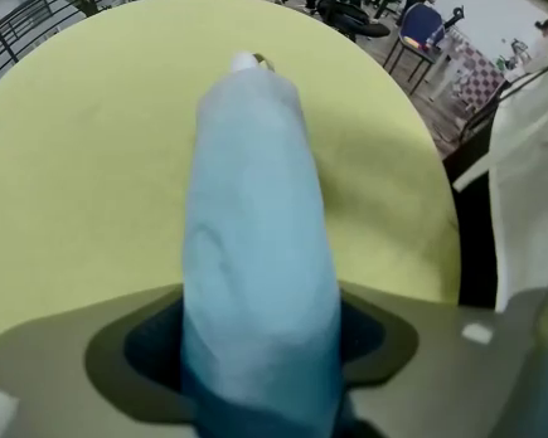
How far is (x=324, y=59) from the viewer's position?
0.20m

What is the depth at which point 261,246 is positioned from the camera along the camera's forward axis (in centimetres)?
8.2

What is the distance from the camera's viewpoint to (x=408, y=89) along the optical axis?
61.06 inches

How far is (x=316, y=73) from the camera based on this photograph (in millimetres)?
184

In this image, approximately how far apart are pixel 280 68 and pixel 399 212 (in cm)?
19.5

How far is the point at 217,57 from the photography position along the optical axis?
0.562ft

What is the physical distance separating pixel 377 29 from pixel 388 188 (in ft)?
5.32

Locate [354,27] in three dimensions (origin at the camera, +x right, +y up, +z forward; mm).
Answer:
(621, 1300, 891)

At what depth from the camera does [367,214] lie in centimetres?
14.3

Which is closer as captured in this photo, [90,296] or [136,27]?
[90,296]

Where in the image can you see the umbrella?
[252, 232]

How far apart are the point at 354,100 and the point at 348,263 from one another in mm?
171

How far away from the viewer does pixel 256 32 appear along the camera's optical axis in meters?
0.20

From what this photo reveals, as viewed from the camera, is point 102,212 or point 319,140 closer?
point 102,212

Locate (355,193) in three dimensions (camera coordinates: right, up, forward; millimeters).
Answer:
(65, 19, 145)

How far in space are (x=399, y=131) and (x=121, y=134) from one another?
11.01 inches

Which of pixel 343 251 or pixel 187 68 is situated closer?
pixel 343 251

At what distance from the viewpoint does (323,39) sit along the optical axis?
217 millimetres
